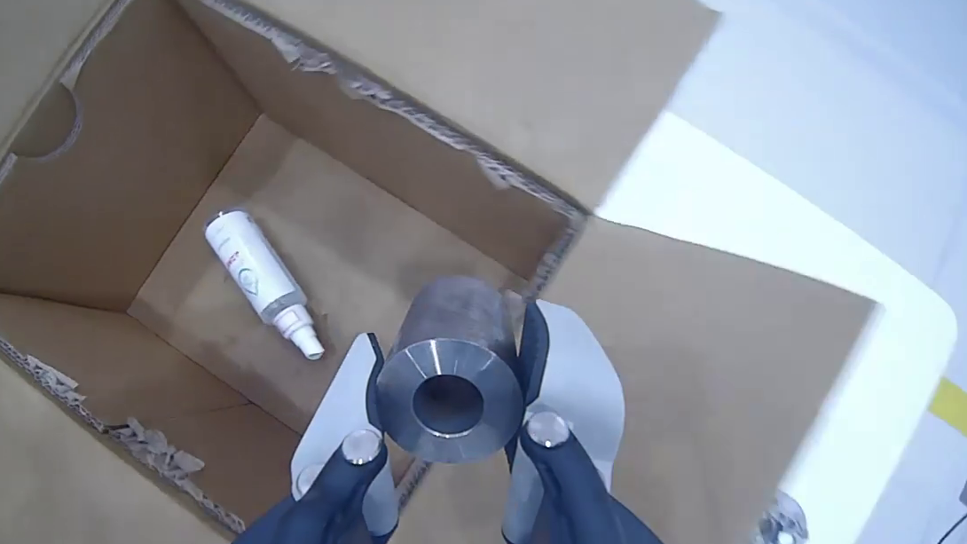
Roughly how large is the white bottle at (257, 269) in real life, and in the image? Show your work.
Actual size ≈ 13.6 cm
Endpoints: (219, 214), (318, 357)
Size in the image = sqrt((318 - 219)^2 + (357 - 214)^2) = 174 px
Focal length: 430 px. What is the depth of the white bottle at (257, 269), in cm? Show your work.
Depth = focal length * actual size / size in the image = 430 * 13.6 / 174 = 33.6 cm
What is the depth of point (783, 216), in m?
0.379
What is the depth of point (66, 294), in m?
0.302
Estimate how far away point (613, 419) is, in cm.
8.8
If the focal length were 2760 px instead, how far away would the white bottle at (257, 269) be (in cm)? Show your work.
Depth = focal length * actual size / size in the image = 2760 * 13.6 / 174 = 215.7 cm
